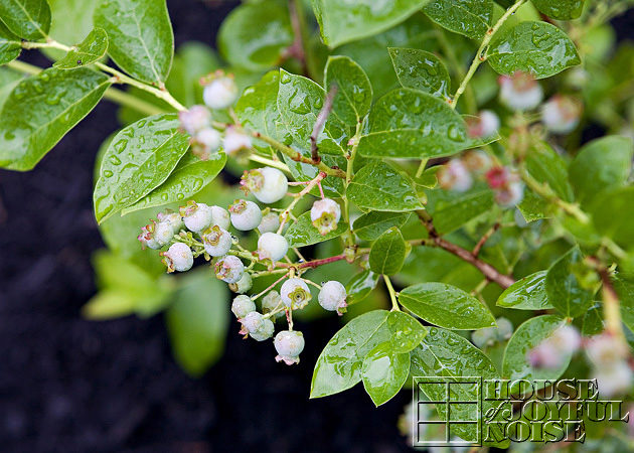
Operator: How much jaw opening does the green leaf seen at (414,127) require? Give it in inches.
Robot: About 0.6 inches across.
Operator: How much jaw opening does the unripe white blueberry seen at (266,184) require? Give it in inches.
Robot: About 0.3 inches across.
